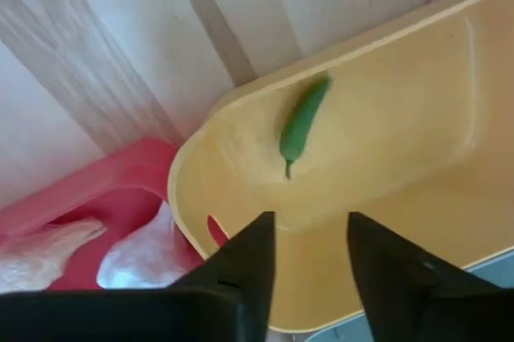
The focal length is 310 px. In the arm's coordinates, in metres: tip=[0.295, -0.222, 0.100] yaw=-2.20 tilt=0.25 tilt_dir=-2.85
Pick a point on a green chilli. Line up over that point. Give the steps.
Green chilli: pixel (301, 120)
Where the gripper would land: (268, 129)
Gap right in the image ≈ 0.019 m
Gap up in the image ≈ 0.008 m
Image right, in the arm's axes = (cos(yaw), sin(yaw)) = (cos(-2.20), sin(-2.20)) = (-0.589, -0.808)
Image up, in the arm's axes = (-sin(yaw), cos(yaw)) = (0.808, -0.589)
Move = gap right × image right + gap up × image up = 0.019 × (-0.589, -0.808) + 0.008 × (0.808, -0.589) = (-0.005, -0.020) m
New position = tip + move = (0.295, -0.222) + (-0.005, -0.020) = (0.290, -0.242) m
Distance to move = √((-0.005)² + (-0.020)²) = 0.021 m
Lined up before the move (within 0.02 m)? 0.021 ≥ 0.02, so no
